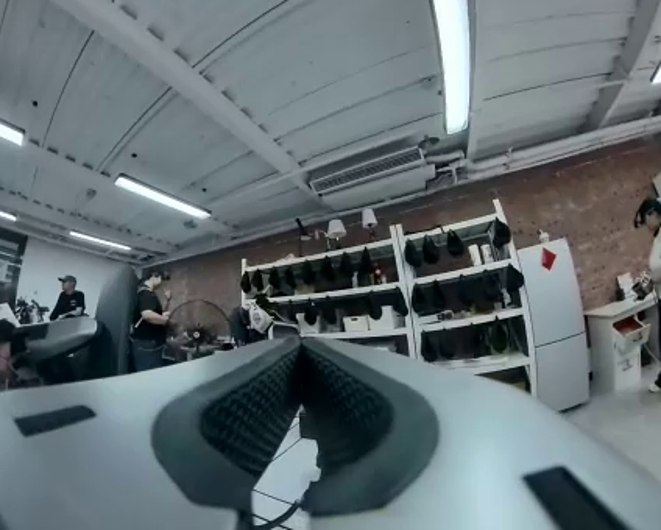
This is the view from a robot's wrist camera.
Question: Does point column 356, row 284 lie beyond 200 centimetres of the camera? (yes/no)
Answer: yes

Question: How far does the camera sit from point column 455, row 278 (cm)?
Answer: It's 213.4 centimetres away.

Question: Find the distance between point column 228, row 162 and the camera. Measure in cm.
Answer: Approximately 242.4 centimetres.

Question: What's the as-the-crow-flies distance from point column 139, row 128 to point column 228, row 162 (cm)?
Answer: Around 106.1 centimetres.

